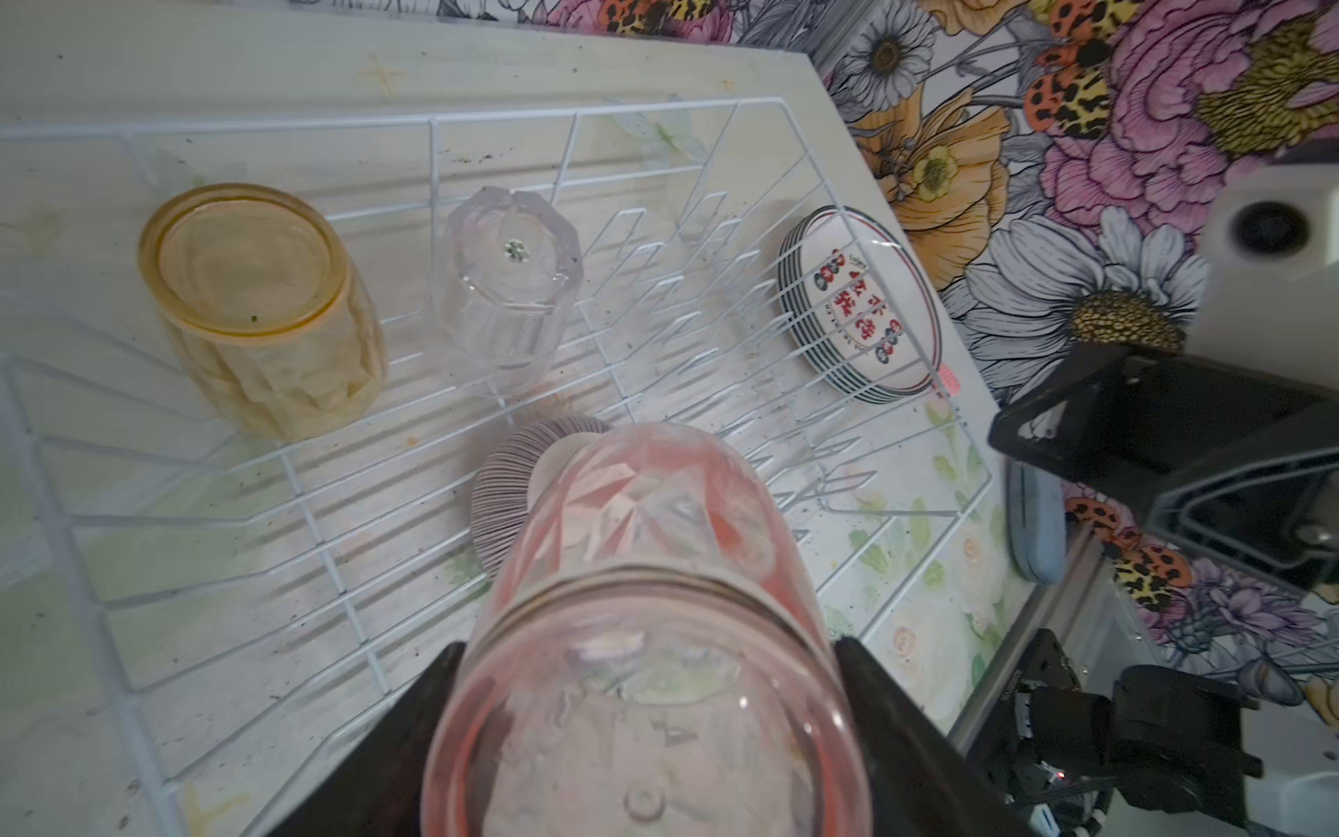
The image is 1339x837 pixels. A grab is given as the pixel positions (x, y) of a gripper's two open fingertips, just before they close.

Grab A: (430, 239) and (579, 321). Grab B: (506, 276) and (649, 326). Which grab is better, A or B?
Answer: A

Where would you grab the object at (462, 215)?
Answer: [[415, 250], [582, 326]]

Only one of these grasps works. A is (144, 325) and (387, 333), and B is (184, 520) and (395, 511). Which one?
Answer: A

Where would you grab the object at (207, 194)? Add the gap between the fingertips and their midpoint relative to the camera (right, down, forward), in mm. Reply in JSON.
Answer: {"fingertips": [[165, 373], [370, 278]], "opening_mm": 81, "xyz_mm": [-158, -32, 199]}

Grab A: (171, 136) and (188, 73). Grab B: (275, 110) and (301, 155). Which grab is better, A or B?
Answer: B

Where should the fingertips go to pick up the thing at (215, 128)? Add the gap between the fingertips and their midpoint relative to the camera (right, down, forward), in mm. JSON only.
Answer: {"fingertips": [[258, 163], [271, 103]], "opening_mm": 47, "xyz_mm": [-247, -162, 300]}

